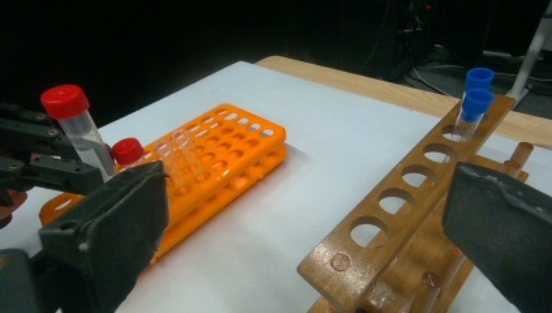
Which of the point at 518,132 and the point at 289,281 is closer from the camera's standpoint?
the point at 289,281

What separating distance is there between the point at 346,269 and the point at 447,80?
186.7 centimetres

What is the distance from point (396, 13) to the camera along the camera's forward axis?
1368 mm

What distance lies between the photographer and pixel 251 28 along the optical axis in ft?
4.856

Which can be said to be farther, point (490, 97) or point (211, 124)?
point (211, 124)

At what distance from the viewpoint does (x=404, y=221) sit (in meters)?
0.167

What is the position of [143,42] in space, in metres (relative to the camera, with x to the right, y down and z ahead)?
(-0.475, -0.410, 1.016)

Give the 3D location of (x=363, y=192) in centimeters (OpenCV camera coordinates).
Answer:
(9.3, 3.8, 29.9)

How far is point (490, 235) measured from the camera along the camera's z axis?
0.071m

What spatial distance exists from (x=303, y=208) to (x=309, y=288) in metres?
0.085

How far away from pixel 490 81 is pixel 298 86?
13.12 inches

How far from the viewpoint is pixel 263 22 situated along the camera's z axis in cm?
153.4

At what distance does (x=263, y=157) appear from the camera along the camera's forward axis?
329 mm

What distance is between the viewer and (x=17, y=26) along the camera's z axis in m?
0.719

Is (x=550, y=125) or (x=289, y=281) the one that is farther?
(x=550, y=125)

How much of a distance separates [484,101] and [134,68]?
42.52 inches

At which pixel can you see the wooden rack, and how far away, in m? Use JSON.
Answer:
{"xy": [402, 189], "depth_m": 0.185}

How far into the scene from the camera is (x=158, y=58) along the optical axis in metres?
1.081
